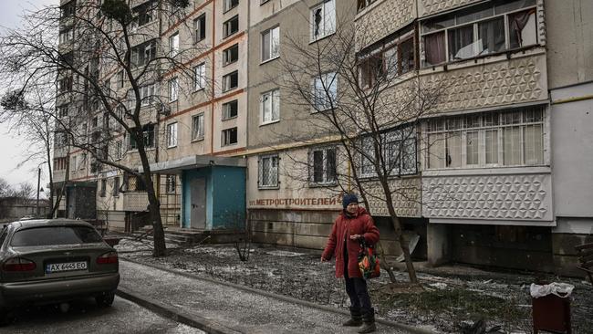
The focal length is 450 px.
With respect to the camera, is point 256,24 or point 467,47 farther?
point 256,24

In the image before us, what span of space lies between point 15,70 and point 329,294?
36.4 ft

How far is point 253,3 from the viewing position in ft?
66.5

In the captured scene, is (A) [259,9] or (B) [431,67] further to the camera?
(A) [259,9]

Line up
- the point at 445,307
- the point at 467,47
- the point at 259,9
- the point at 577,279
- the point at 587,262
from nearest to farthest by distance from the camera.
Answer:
the point at 587,262, the point at 445,307, the point at 577,279, the point at 467,47, the point at 259,9

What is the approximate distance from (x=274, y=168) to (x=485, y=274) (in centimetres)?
981

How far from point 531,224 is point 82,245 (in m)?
8.78

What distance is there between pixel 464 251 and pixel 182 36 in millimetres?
20071

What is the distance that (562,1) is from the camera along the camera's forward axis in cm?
977

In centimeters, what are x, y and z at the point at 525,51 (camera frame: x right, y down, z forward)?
(503, -254, 998)

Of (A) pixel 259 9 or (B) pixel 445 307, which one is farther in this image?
(A) pixel 259 9

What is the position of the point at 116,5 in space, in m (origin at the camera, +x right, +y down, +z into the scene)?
(-5.16, -4.61, 12.97)

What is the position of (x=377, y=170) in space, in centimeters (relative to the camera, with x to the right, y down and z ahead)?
(143, 6, 800)

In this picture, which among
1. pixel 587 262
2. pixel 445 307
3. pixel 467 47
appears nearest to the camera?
pixel 587 262

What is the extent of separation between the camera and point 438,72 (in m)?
11.2

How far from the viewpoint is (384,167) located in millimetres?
8164

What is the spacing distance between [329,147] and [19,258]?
10150mm

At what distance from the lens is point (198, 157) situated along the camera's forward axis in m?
18.6

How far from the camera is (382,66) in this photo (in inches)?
373

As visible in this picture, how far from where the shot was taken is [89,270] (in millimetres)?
6934

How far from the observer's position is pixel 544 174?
967 cm

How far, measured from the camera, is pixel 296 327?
5.93m

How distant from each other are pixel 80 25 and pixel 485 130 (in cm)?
1215
